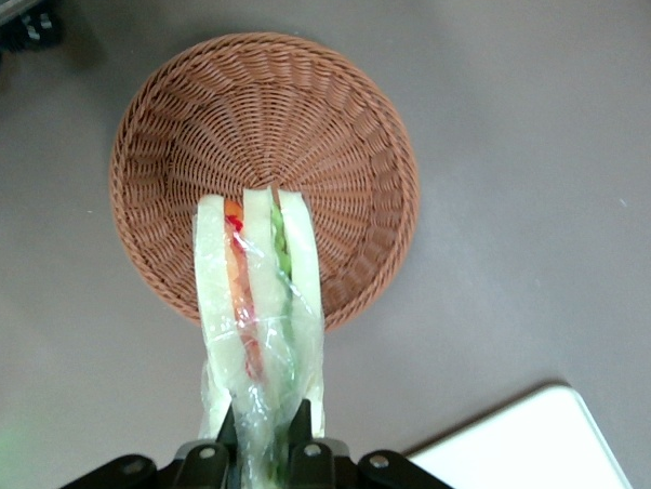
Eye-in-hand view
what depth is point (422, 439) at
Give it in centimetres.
52.8 centimetres from the camera.
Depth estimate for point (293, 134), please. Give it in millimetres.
418 millimetres, roughly.
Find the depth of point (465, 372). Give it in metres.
About 0.502 metres from the camera.
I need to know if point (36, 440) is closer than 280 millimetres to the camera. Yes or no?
No
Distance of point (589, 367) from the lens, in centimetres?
The camera is 49.7 centimetres from point (589, 367).
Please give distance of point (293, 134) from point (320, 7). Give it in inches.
Roughly 4.8 inches.
